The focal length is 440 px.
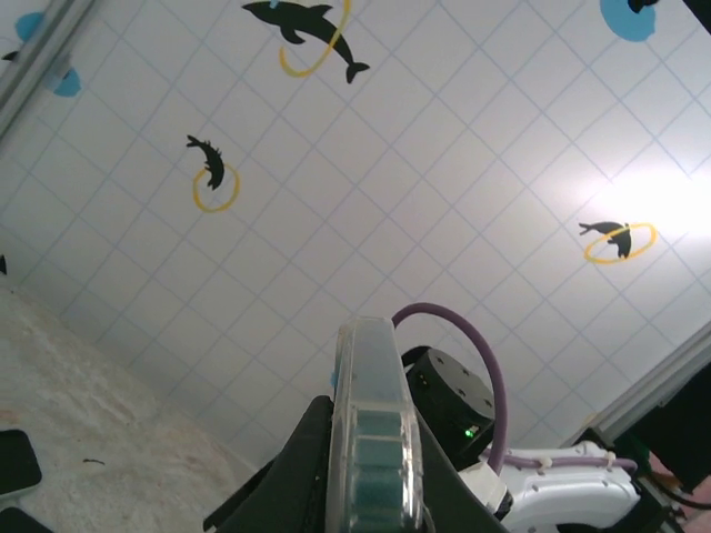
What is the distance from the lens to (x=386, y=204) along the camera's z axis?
670 millimetres

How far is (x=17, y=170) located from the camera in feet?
2.14

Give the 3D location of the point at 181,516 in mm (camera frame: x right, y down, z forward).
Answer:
(-216, 311, 540)

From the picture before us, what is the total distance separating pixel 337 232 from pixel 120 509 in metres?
0.45

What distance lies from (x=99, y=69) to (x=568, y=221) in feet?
2.41

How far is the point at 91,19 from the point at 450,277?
64.0cm

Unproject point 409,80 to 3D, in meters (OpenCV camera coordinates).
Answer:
(0.079, -0.271, 0.626)

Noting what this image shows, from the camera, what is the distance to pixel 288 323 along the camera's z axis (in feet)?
2.35

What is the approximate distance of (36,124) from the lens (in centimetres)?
63.5

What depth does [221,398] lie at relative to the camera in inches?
29.49

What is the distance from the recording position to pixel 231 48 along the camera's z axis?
61.2 cm

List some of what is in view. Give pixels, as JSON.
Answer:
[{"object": "phone", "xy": [16, 463]}]

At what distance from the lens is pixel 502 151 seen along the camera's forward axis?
0.65 meters

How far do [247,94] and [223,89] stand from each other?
34 millimetres

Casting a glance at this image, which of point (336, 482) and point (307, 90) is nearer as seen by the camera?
point (336, 482)

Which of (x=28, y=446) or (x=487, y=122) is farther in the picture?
(x=487, y=122)

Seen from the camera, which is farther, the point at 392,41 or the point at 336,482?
the point at 392,41

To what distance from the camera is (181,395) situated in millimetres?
747
